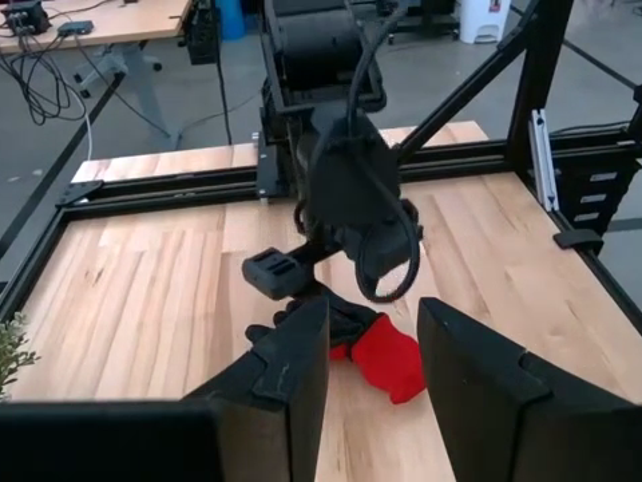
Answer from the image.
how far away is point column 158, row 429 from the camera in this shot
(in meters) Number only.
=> 0.036
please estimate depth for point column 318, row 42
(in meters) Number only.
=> 0.320
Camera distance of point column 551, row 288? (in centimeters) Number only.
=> 52.1
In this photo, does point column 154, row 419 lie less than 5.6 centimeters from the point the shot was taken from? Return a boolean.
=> true
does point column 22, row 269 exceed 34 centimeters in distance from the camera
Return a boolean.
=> true
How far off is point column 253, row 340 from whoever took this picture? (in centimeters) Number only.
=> 44.3
